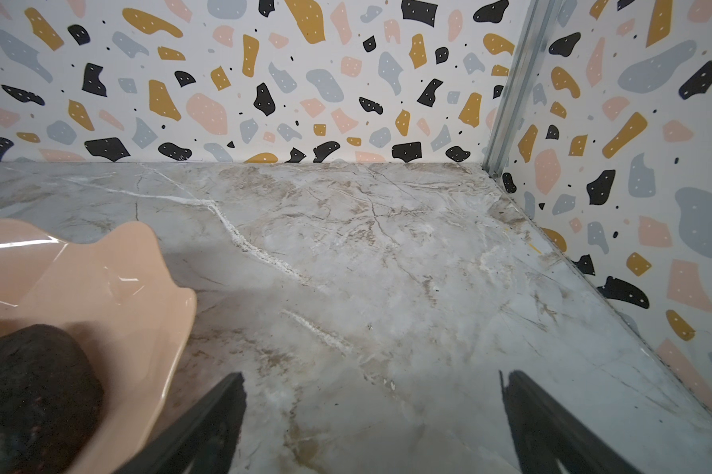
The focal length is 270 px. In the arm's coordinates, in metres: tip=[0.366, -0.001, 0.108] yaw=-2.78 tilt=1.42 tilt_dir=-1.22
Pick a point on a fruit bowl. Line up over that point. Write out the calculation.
Fruit bowl: at (102, 290)
Where the gripper would land: below the picture
Gap right in the picture: about -0.197 m
Gap up in the picture: about 0.084 m
Picture right, in the arm's axes = (cos(yaw), sin(yaw)) = (cos(-2.78), sin(-2.78)) = (-0.935, -0.354)
Picture up, in the arm's axes = (-sin(yaw), cos(yaw)) = (0.354, -0.935)
Move = gap right * picture right + gap up * picture up = -0.197 * (-0.935, -0.354) + 0.084 * (0.354, -0.935) = (0.214, -0.009) m
Goal = tip + move = (0.366, -0.001) + (0.214, -0.009) = (0.580, -0.010) m
Length of the move = sqrt(0.214^2 + (-0.009)^2) = 0.214 m
Lined up before moving (within 0.02 m)? 0.214 >= 0.02, so no
